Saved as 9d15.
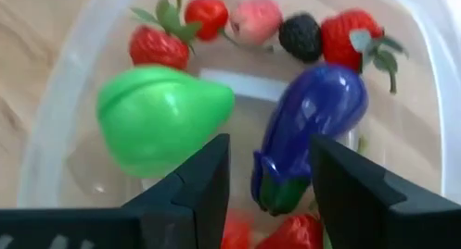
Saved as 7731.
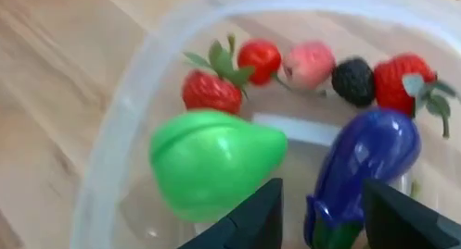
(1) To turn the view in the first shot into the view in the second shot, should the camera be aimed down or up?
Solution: up
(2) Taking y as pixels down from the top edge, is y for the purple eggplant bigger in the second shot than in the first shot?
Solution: yes
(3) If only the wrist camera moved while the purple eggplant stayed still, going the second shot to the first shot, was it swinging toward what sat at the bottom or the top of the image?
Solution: the bottom
